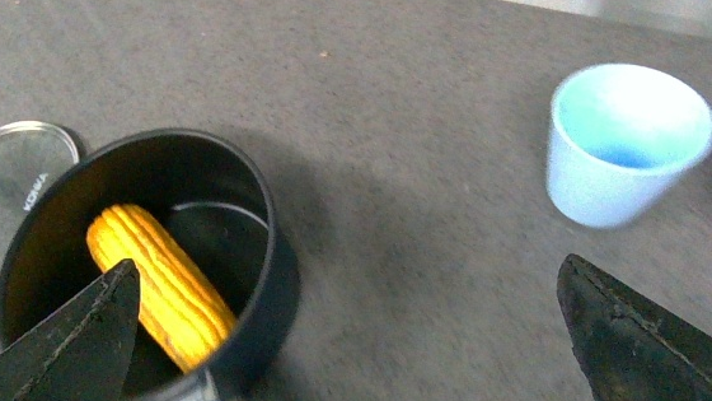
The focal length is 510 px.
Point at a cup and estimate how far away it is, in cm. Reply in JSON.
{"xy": [631, 126], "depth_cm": 30.4}
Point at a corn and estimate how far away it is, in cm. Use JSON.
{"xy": [184, 313], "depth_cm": 30.0}
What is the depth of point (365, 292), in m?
0.333
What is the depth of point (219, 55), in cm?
50.8
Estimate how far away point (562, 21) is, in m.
0.441
